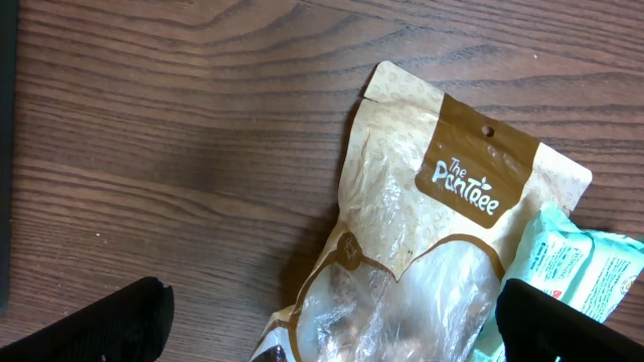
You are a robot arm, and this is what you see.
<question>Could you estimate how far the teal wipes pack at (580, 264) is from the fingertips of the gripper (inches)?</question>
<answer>Looks like 6.7 in.</answer>
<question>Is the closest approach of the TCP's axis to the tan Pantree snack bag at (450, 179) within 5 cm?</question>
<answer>No.</answer>
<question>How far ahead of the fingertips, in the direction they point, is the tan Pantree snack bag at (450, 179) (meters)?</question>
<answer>About 0.094 m, forward only.</answer>
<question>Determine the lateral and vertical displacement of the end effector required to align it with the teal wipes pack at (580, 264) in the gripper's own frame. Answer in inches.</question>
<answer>Move 5.7 in to the right and 1.9 in down.</answer>
